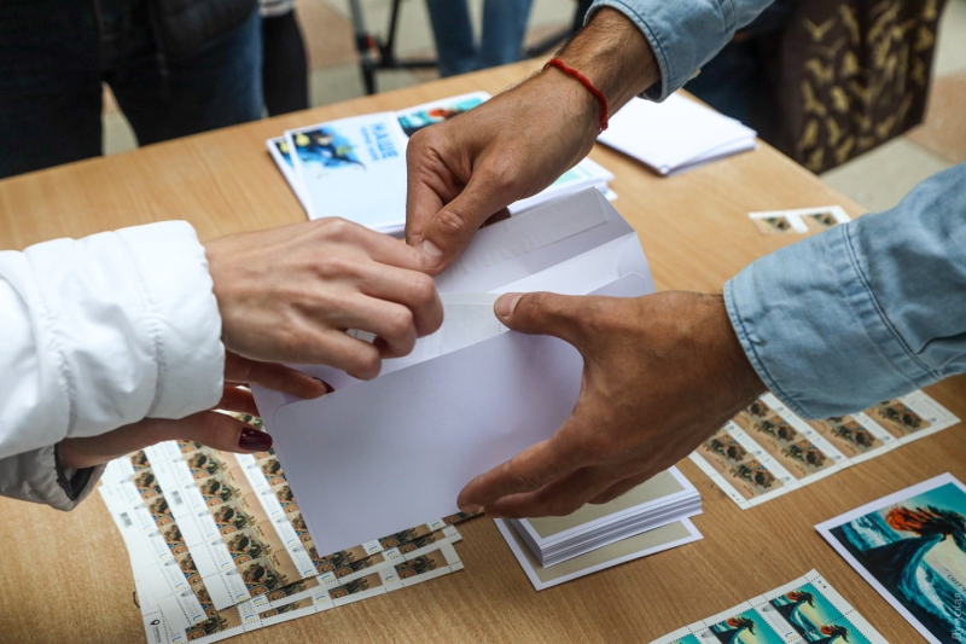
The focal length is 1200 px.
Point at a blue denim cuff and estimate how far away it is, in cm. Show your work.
Location: (821, 330)
Edges: (756, 262), (886, 398)
Size in pixels = sqrt((886 - 756)^2 + (398 - 262)^2) = 188 px
Physical size ≈ 11.8 cm
Depth = focal length * physical size / size in pixels = 1200 * 11.8 / 188 = 75.3 cm
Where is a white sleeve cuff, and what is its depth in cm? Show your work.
Location: (179, 318)
Edges: (164, 224), (193, 412)
Size in pixels = sqrt((193 - 164)^2 + (412 - 224)^2) = 190 px
Physical size ≈ 11.6 cm
Depth = focal length * physical size / size in pixels = 1200 * 11.6 / 190 = 73.3 cm
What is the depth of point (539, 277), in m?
0.838
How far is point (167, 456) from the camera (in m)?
0.907
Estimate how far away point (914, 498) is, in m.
0.873
